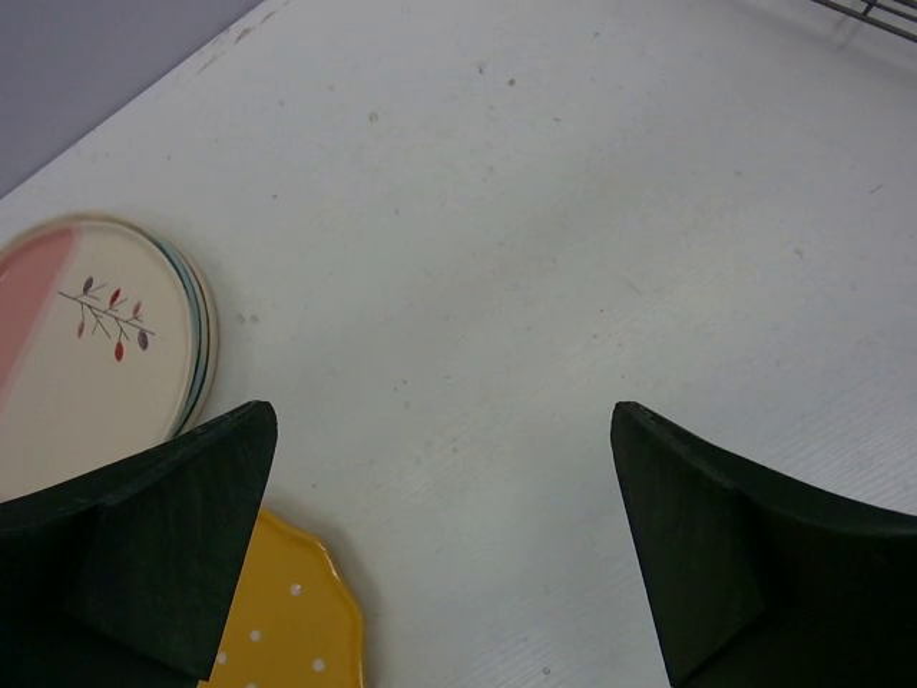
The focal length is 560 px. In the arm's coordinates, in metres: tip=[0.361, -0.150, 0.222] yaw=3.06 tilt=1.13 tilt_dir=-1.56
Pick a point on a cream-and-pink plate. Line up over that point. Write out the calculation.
Cream-and-pink plate: pixel (106, 308)
Spot straight below the gripper: (521, 455)
Gap right in the picture ~ -0.287 m
Gap up in the picture ~ 0.102 m
Picture right, in the arm's axes = (cos(yaw), sin(yaw)) = (cos(3.06), sin(3.06)) = (-0.997, 0.082)
Picture up, in the arm's axes = (-sin(yaw), cos(yaw)) = (-0.082, -0.997)
Move = gap right * picture right + gap up * picture up = -0.287 * (-0.997, 0.082) + 0.102 * (-0.082, -0.997) = (0.278, -0.125) m
Goal = tip + move = (0.361, -0.150) + (0.278, -0.125) = (0.639, -0.275) m
Distance to move = sqrt(0.278**2 + (-0.125)**2) = 0.305 m
Lined up already (within 0.02 m)? 0.305 >= 0.02, so no
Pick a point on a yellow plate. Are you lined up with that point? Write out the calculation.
Yellow plate: pixel (294, 627)
Spot straight below the gripper: (521, 455)
Gap right in the picture ~ -0.149 m
Gap up in the picture ~ -0.109 m
Picture right, in the arm's axes = (cos(yaw), sin(yaw)) = (cos(3.06), sin(3.06)) = (-0.997, 0.082)
Picture up, in the arm's axes = (-sin(yaw), cos(yaw)) = (-0.082, -0.997)
Move = gap right * picture right + gap up * picture up = -0.149 * (-0.997, 0.082) + (-0.109) * (-0.082, -0.997) = (0.157, 0.096) m
Goal = tip + move = (0.361, -0.150) + (0.157, 0.096) = (0.518, -0.054) m
Distance to move = sqrt(0.157**2 + 0.096**2) = 0.184 m
Lined up (within 0.02 m)? 0.184 >= 0.02, so no
